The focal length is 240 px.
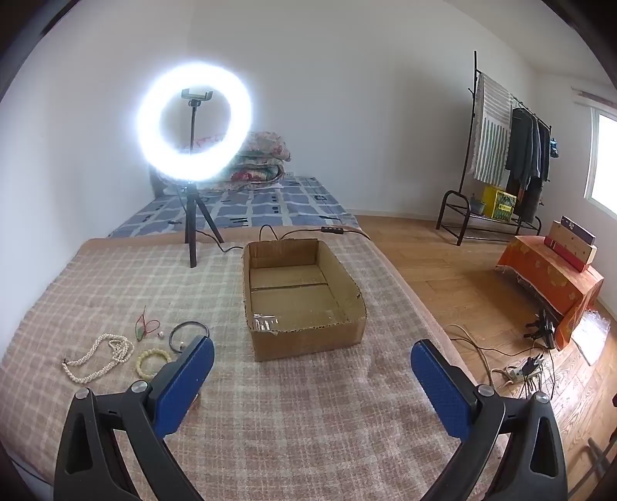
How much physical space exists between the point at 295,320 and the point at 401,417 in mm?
225

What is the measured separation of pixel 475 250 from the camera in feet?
5.169

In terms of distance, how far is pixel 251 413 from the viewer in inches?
9.64

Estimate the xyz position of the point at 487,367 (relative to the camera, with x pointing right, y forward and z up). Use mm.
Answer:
(665, 650, -375)

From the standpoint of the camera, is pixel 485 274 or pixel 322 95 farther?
pixel 322 95

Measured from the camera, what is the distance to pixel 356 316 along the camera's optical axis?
1.192ft

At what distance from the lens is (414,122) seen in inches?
61.14

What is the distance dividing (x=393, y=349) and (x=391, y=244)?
1.255 metres

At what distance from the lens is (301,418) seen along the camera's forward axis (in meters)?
0.247

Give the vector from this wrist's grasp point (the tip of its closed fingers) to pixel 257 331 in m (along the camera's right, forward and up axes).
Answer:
(-0.067, 0.152, -0.041)

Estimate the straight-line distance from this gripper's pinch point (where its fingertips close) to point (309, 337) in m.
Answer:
0.179

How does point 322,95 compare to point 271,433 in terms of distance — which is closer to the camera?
point 271,433

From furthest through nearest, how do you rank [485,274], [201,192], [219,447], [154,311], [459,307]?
[485,274] > [201,192] > [459,307] > [154,311] > [219,447]

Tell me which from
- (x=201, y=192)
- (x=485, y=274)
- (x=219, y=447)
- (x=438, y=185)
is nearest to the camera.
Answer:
(x=219, y=447)

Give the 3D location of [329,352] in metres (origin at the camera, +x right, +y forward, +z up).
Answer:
(0.028, 0.341, -0.126)

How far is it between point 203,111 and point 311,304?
167.5cm

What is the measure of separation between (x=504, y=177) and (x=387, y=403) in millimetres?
2417

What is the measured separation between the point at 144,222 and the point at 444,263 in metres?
1.635

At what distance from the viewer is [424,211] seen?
2.012 m

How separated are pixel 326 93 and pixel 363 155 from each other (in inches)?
22.42

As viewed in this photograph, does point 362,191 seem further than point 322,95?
Yes

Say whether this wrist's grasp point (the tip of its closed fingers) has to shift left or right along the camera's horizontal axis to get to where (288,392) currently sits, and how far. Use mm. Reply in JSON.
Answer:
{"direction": "left", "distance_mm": 30}

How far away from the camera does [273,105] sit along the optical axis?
1.391m

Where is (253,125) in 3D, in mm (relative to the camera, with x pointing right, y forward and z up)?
(-407, 1447, 1020)

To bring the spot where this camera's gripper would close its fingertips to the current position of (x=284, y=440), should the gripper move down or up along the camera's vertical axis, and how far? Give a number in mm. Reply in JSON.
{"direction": "down", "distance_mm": 161}

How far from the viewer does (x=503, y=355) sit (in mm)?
692

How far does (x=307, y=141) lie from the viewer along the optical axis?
157.2cm
